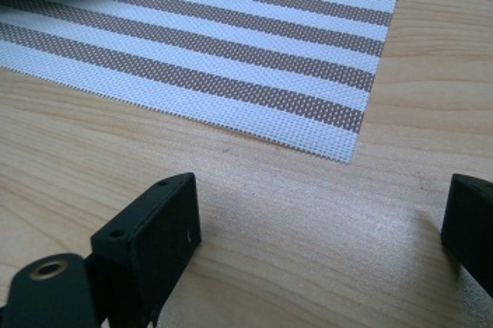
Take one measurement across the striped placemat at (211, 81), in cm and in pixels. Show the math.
Actual size: about 14.2 cm
Opposite edges: (55, 81), (371, 81)
Size in pixels = 371 - 55 = 316 px
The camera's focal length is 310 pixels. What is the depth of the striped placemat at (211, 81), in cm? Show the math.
Depth = focal length * actual size / size in pixels = 310 * 14.2 / 316 = 13.9 cm
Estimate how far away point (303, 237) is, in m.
0.10
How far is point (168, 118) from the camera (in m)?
0.12
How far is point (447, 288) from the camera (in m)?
0.09
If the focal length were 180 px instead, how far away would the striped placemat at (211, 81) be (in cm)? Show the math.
Depth = focal length * actual size / size in pixels = 180 * 14.2 / 316 = 8.1 cm
